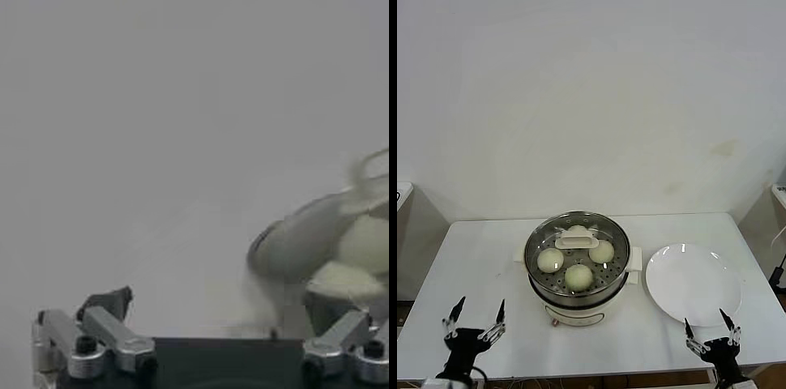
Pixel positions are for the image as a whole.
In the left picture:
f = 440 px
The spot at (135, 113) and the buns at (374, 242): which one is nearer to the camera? the buns at (374, 242)
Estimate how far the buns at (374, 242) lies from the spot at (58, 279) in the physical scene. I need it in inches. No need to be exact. 19 inches
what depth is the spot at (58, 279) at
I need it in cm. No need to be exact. 70 centimetres
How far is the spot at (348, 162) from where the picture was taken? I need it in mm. 677 millimetres
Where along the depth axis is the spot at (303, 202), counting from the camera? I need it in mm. 686 millimetres
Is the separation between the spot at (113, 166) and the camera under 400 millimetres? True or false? false
